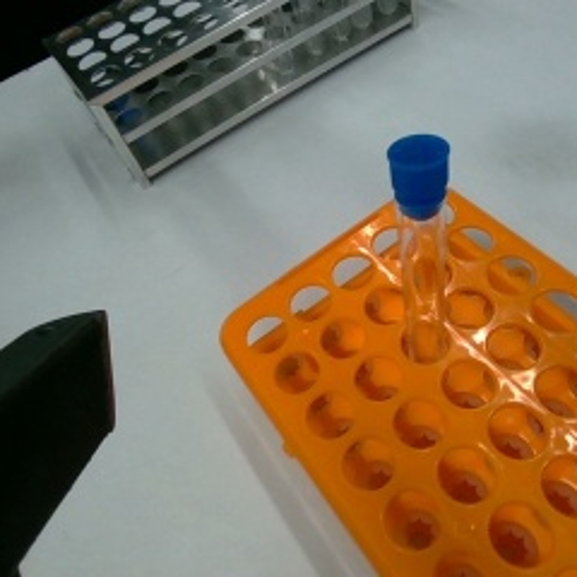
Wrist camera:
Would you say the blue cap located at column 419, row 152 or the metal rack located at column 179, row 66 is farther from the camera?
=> metal rack
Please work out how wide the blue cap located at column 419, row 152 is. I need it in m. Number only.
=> 0.014
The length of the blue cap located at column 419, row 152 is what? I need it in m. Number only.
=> 0.022
